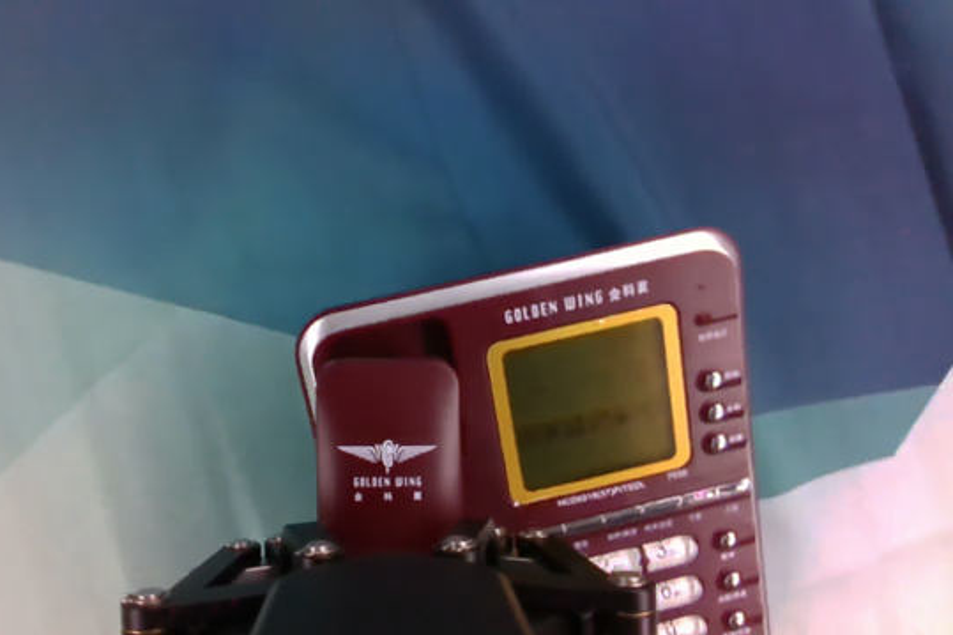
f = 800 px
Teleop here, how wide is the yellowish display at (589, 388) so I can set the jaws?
Roughly 7.2 centimetres.
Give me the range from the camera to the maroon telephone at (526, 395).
It's 29.7 centimetres away.
